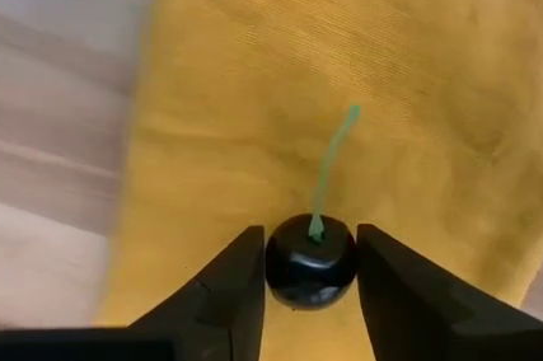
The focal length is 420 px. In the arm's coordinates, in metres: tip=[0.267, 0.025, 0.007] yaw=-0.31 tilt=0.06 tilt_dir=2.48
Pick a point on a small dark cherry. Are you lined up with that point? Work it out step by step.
Small dark cherry: at (309, 265)
Where the gripper would land: (316, 243)
Error right in the picture ~ -0.002 m
Error up in the picture ~ -0.001 m
Picture right, in the arm's axes = (cos(yaw), sin(yaw)) = (cos(-0.31), sin(-0.31)) = (0.952, -0.305)
Picture up, in the arm's axes = (-sin(yaw), cos(yaw)) = (0.305, 0.952)
Move = error right * picture right + error up * picture up = -0.002 * (0.952, -0.305) + (-0.001) * (0.305, 0.952) = (-0.002, 0.000) m
Target = tip + move = (0.267, 0.025) + (-0.002, 0.000) = (0.265, 0.025) m
Distance to move = sqrt((-0.002)**2 + 0.000**2) = 0.002 m
Lined up (within 0.02 m)? 0.002 < 0.02, so yes
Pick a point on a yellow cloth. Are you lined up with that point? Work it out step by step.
Yellow cloth: at (396, 94)
Where the gripper would land: (316, 243)
Error right in the picture ~ 0.020 m
Error up in the picture ~ 0.037 m
Picture right, in the arm's axes = (cos(yaw), sin(yaw)) = (cos(-0.31), sin(-0.31)) = (0.952, -0.305)
Picture up, in the arm's axes = (-sin(yaw), cos(yaw)) = (0.305, 0.952)
Move = error right * picture right + error up * picture up = 0.020 * (0.952, -0.305) + 0.037 * (0.305, 0.952) = (0.030, 0.029) m
Target = tip + move = (0.267, 0.025) + (0.030, 0.029) = (0.297, 0.054) m
Distance to move = sqrt(0.030**2 + 0.029**2) = 0.042 m
Lined up (within 0.02 m)? 0.042 >= 0.02, so no
